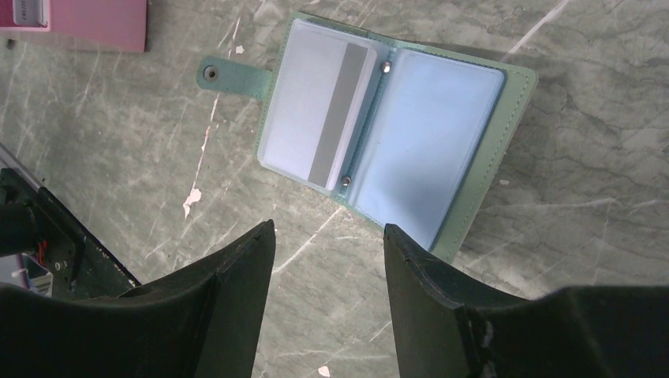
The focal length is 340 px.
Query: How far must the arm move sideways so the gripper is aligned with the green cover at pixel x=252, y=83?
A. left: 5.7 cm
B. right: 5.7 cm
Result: A
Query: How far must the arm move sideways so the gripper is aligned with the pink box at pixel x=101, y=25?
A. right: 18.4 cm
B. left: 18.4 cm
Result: B
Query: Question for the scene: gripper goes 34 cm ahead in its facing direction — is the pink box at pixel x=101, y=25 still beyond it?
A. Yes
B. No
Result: B
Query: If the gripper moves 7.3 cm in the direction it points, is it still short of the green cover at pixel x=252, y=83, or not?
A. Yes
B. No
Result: A
